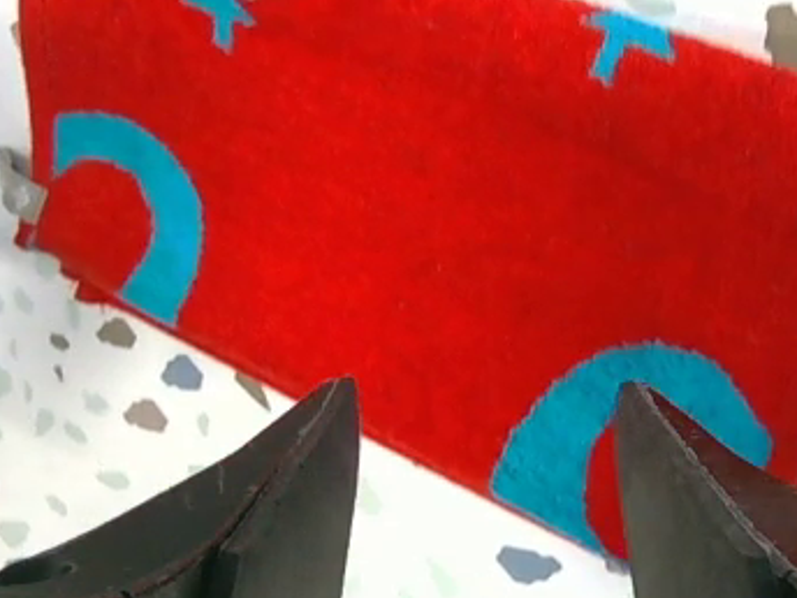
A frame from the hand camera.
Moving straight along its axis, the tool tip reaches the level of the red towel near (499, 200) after 0.08 m.
